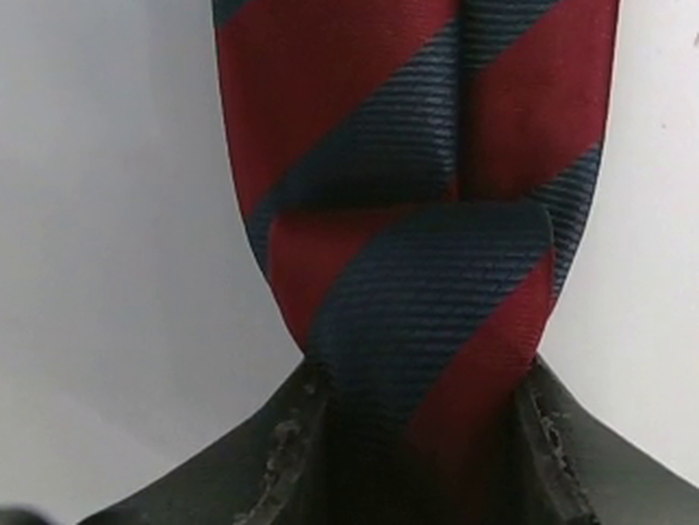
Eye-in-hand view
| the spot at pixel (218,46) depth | 11.7 centimeters |
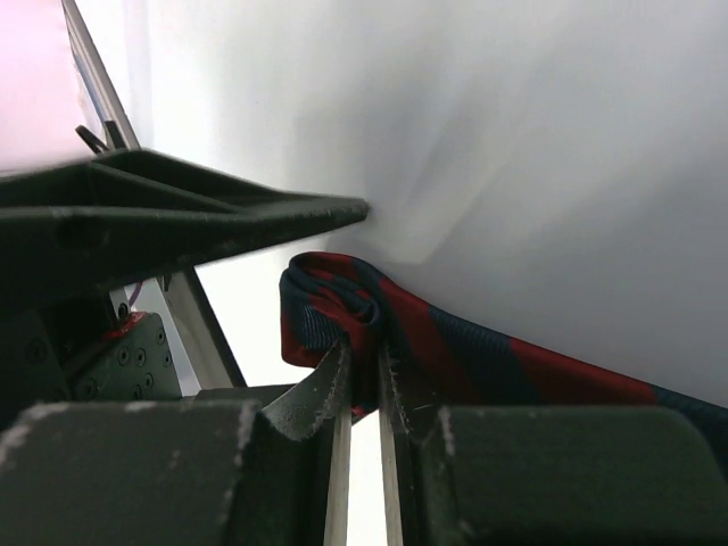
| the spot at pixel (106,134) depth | 46.7 centimeters |
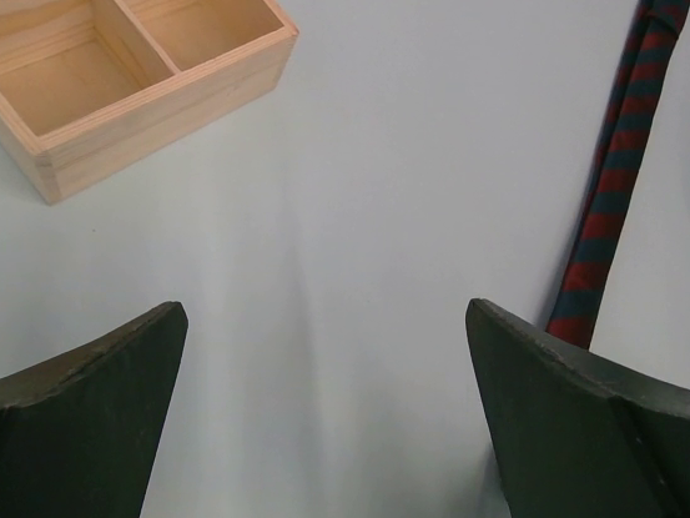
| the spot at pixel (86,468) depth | 9.0 centimeters |
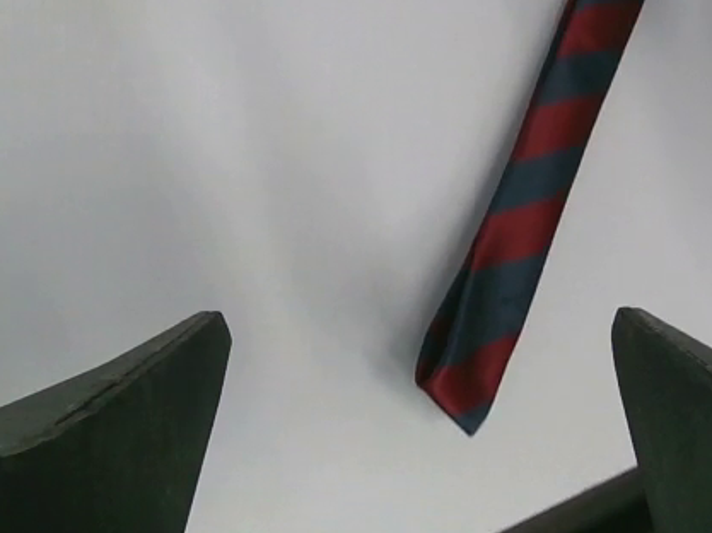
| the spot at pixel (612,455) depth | 30.6 centimeters |
